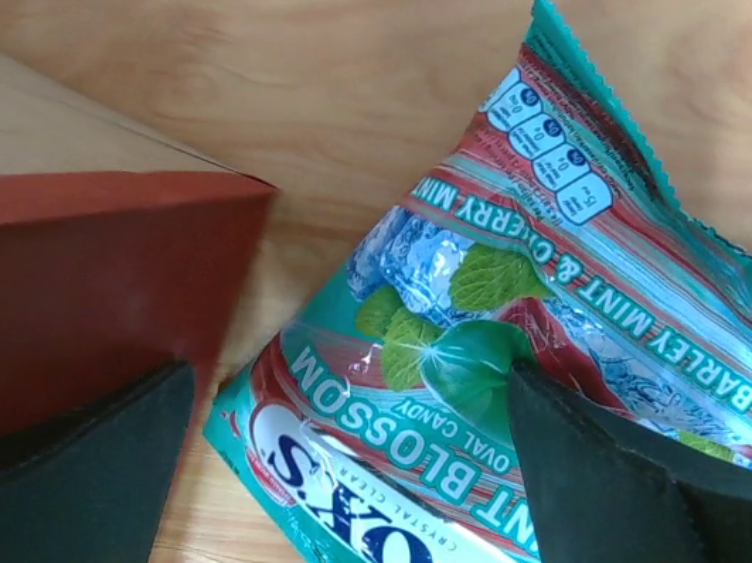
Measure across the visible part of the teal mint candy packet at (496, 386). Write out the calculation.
Real size: about 14.1 cm
Opposite edges: (295, 544), (702, 225)
Apparent size = sqrt((702 - 295)^2 + (544 - 225)^2) = 517 px
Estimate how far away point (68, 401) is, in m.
0.106
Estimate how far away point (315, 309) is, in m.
0.151
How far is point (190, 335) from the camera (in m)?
0.152
